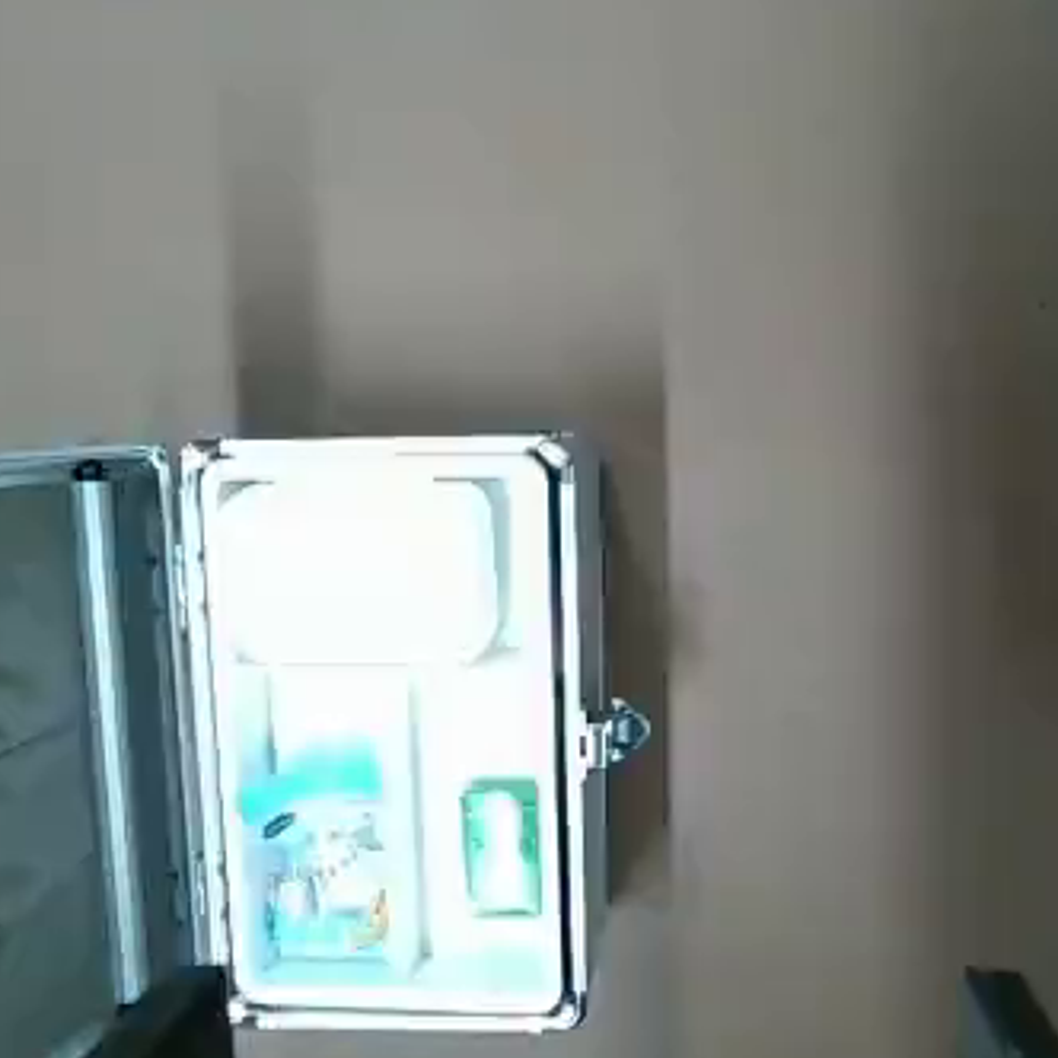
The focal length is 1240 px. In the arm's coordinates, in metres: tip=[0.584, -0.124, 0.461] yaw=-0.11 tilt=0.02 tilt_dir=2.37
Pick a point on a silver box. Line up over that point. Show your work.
Silver box: at (361, 731)
Where the gripper would land: (685, 586)
Offset right in the image ≈ -0.139 m
Offset up in the image ≈ -0.054 m
Image right, in the arm's axes = (cos(yaw), sin(yaw)) = (cos(-0.11), sin(-0.11)) = (0.994, -0.110)
Image up, in the arm's axes = (-sin(yaw), cos(yaw)) = (0.110, 0.994)
Move = offset right × image right + offset up × image up = -0.139 × (0.994, -0.110) + (-0.054) × (0.110, 0.994) = (-0.144, -0.038) m
Goal = tip + move = (0.584, -0.124) + (-0.144, -0.038) = (0.440, -0.162) m
Length of the move = √((-0.144)² + (-0.038)²) = 0.149 m
Lined up before moving (within 0.02 m)? 0.149 ≥ 0.02, so no
